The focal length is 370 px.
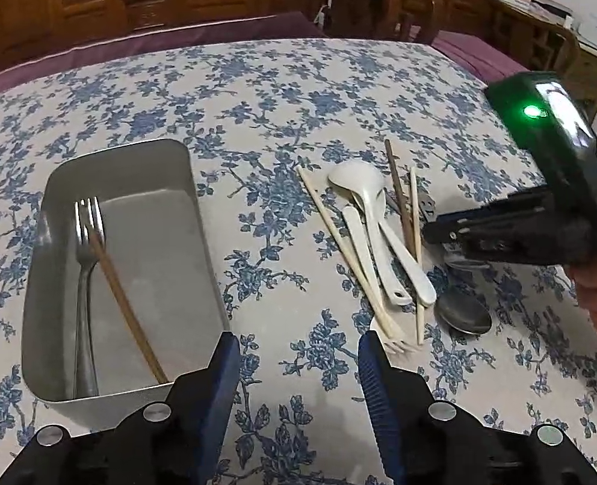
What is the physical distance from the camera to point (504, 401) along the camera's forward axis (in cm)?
21.3

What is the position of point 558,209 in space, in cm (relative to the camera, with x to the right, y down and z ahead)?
(14.1, -1.9, 16.5)

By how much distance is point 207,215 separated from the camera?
12.15 inches

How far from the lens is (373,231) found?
11.94 inches

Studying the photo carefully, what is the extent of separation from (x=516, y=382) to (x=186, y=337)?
23.6 centimetres

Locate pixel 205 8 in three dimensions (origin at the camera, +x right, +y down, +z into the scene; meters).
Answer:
(-0.313, -0.789, 1.041)

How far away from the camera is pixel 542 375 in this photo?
22.5cm

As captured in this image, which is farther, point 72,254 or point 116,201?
point 116,201

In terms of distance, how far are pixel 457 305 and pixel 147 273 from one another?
231mm

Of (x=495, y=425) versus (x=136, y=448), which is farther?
(x=495, y=425)

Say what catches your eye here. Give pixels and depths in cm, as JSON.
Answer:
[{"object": "metal tray", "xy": [121, 168], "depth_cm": 29.0}, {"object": "metal fork", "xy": [85, 274], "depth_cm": 25.3}]

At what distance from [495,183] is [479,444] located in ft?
1.26

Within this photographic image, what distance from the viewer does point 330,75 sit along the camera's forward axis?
1.728 ft

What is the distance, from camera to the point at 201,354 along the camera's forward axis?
8.84 inches

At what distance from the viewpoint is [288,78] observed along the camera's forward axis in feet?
1.67

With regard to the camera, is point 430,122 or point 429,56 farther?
point 429,56

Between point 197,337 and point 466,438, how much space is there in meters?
0.20

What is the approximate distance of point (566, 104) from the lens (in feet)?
0.54
